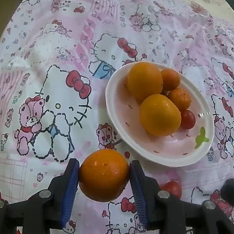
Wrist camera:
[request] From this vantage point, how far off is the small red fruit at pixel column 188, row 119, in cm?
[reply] 24.5cm
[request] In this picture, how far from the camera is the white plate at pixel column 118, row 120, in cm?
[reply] 21.4cm
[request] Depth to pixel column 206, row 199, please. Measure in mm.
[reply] 201mm
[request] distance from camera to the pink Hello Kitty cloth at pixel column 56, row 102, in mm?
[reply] 200mm
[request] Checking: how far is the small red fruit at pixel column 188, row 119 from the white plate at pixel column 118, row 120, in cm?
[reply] 12.0cm
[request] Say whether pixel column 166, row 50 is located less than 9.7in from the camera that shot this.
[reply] No
